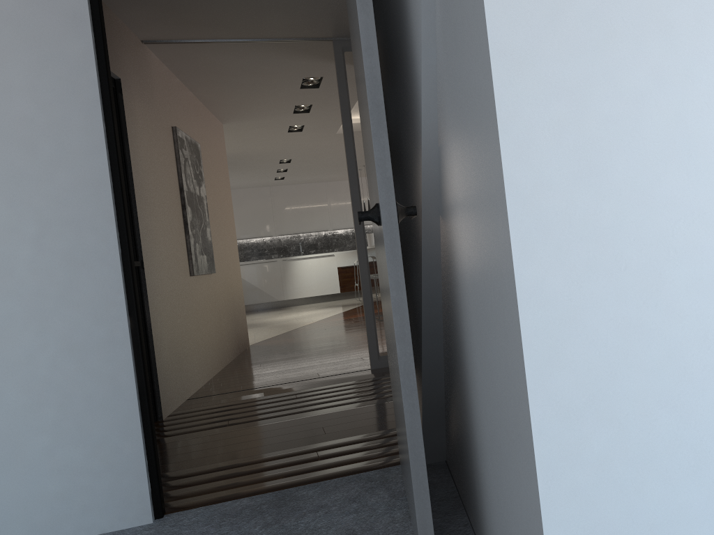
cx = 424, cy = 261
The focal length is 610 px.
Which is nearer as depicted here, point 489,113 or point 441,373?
point 489,113

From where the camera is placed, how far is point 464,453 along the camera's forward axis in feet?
6.13

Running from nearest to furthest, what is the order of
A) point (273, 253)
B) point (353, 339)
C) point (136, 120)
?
point (136, 120), point (353, 339), point (273, 253)

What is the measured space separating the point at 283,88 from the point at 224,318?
2.22m

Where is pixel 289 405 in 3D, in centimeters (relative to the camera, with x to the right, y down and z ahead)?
(-83, 88, 377)

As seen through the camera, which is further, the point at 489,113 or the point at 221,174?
the point at 221,174

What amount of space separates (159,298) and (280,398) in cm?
101

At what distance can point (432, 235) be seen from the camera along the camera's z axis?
1.81 metres

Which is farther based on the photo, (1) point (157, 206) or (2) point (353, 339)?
(2) point (353, 339)

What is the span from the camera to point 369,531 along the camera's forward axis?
1922mm

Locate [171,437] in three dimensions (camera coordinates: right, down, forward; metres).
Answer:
(-1.38, 0.96, 3.33)

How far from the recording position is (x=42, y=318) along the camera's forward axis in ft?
6.87

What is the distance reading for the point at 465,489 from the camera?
1942 millimetres

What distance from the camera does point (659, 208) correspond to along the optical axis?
0.99m

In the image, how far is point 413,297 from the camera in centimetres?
212

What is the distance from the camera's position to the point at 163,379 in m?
3.85

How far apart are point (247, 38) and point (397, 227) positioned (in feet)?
11.3

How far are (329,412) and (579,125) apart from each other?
111 inches

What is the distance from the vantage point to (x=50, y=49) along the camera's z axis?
211cm

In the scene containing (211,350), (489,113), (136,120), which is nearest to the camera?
(489,113)

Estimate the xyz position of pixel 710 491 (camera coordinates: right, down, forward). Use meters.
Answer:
(0.47, 0.38, 1.01)

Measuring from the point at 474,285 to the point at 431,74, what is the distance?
0.56m

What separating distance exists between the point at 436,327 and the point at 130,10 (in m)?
3.03
